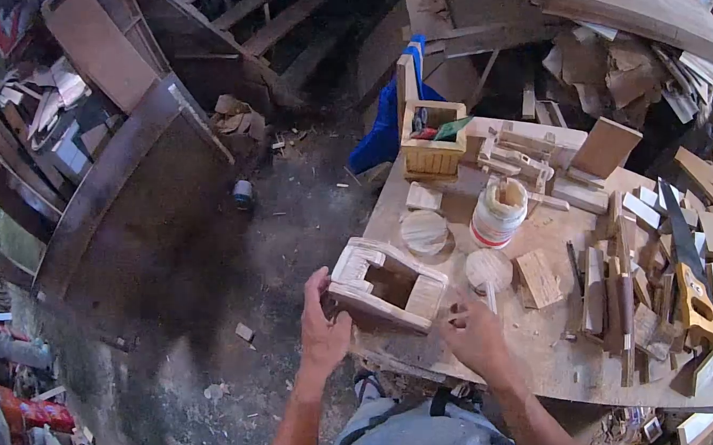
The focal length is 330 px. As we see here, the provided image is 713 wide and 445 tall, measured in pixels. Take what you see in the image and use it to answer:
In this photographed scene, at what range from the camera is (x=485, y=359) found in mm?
373

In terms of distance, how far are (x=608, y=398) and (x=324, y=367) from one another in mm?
480

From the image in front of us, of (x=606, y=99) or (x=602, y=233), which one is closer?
(x=602, y=233)

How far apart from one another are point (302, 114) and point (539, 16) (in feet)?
4.912

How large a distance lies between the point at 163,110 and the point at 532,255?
1625 mm

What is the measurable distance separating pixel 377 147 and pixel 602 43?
0.714 m

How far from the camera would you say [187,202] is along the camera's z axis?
1554mm

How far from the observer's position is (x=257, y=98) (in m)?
1.757

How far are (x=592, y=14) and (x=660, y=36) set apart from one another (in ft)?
0.711

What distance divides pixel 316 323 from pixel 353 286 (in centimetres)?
7.6

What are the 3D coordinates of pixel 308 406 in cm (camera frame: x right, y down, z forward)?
(-7.7, 25.1, 39.8)

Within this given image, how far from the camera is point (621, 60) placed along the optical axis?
24.30 inches

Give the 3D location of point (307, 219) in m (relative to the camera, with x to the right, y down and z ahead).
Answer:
(-0.253, -0.015, 1.682)

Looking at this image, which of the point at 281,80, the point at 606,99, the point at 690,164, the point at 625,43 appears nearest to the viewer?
the point at 690,164

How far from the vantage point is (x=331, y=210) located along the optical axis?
1.686m

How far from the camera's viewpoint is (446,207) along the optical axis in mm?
597

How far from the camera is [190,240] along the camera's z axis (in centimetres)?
157.1

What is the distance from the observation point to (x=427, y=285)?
47.7cm

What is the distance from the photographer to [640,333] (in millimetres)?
378

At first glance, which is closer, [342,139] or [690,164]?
[690,164]

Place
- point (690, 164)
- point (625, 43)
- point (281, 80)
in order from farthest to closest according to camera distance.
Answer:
point (281, 80) > point (625, 43) > point (690, 164)

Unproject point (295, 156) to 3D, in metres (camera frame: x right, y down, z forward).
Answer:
(-0.366, -0.377, 1.881)

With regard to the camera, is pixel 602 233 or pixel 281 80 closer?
pixel 602 233
